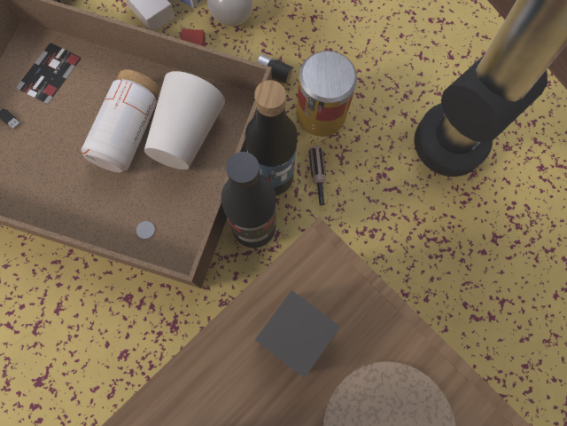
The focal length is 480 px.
[INFO] the battery near x=278, y=67 range from camera (mm): 699
[INFO] viewer distance to the cube near x=298, y=334 (mm): 311
[INFO] point x=343, y=106 observed depth (mm): 618
[INFO] the can near x=325, y=92 camera distance (mm): 595
[INFO] closer to camera (point x=394, y=423 vs the USB stick near x=8, y=118): point x=394, y=423
